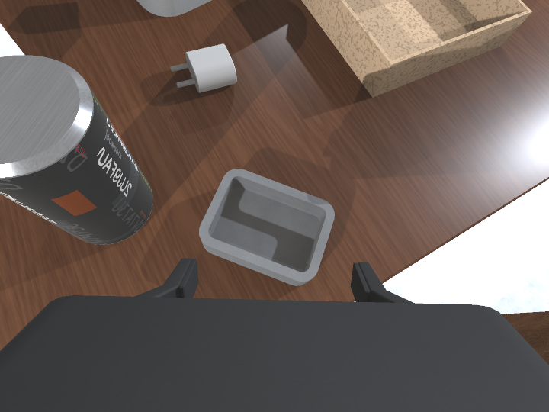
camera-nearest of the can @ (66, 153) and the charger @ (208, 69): the can
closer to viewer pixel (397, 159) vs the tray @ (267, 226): the tray @ (267, 226)
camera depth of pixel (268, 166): 11.1 inches
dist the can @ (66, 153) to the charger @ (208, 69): 6.9 inches
